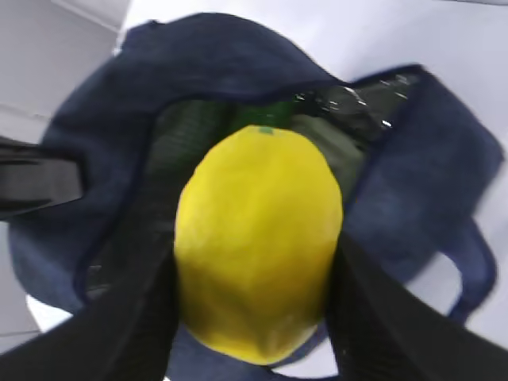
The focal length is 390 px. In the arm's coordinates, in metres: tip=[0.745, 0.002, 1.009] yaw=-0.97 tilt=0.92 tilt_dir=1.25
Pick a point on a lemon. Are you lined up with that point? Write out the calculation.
Lemon: at (259, 239)
Going straight down, the gripper lands at: (431, 270)
Gap right in the picture ~ 0.020 m (measured in the arm's xy plane; from this camera angle, the point appears left of the landing spot)
Gap up in the picture ~ 0.003 m
Picture right, in the arm's axes = (cos(yaw), sin(yaw)) = (cos(-0.97), sin(-0.97)) = (0.565, -0.825)
Picture up, in the arm's axes = (-sin(yaw), cos(yaw)) = (0.825, 0.565)
Move = gap right * picture right + gap up * picture up = 0.020 * (0.565, -0.825) + 0.003 * (0.825, 0.565) = (0.014, -0.015) m
Goal = tip + move = (0.745, 0.002) + (0.014, -0.015) = (0.759, -0.013) m
Distance to move = sqrt(0.014**2 + (-0.015)**2) = 0.021 m
Lined up (within 0.02 m)? 0.021 >= 0.02, so no
